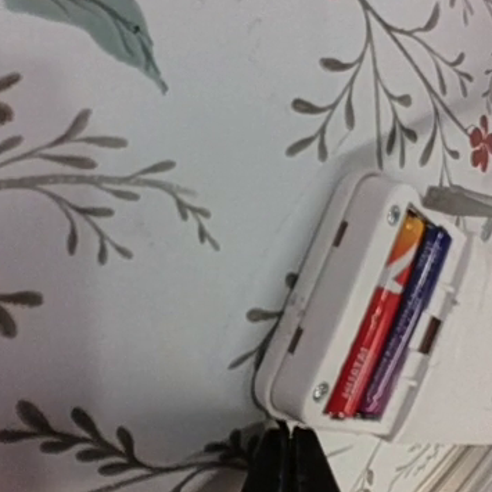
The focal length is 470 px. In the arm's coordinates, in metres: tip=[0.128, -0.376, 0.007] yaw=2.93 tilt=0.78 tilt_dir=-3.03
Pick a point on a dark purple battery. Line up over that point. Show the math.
Dark purple battery: pixel (435, 243)
Going straight down, the gripper lands at: (279, 438)
Gap right in the image ≈ 0.032 m
Gap up in the image ≈ 0.042 m
Image right, in the arm's axes = (cos(yaw), sin(yaw)) = (cos(2.93), sin(2.93)) = (-0.978, 0.210)
Image up, in the arm's axes = (-sin(yaw), cos(yaw)) = (-0.210, -0.978)
Move = gap right * image right + gap up * image up = 0.032 * (-0.978, 0.210) + 0.042 * (-0.210, -0.978) = (-0.040, -0.034) m
New position = tip + move = (0.128, -0.376) + (-0.040, -0.034) = (0.088, -0.410) m
Distance to move = sqrt((-0.040)^2 + (-0.034)^2) = 0.052 m
Lined up to begin with (within 0.02 m)? 0.052 >= 0.02, so no
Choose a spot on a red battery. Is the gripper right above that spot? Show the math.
Red battery: pixel (358, 367)
Going straight down, the gripper lands at: (279, 438)
Gap right in the image ≈ 0.008 m
Gap up in the image ≈ 0.021 m
Image right, in the arm's axes = (cos(yaw), sin(yaw)) = (cos(2.93), sin(2.93)) = (-0.978, 0.210)
Image up, in the arm's axes = (-sin(yaw), cos(yaw)) = (-0.210, -0.978)
Move = gap right * image right + gap up * image up = 0.008 * (-0.978, 0.210) + 0.021 * (-0.210, -0.978) = (-0.012, -0.019) m
New position = tip + move = (0.128, -0.376) + (-0.012, -0.019) = (0.116, -0.395) m
Distance to move = sqrt((-0.012)^2 + (-0.019)^2) = 0.022 m
Lined up (within 0.02 m)? 0.022 >= 0.02, so no
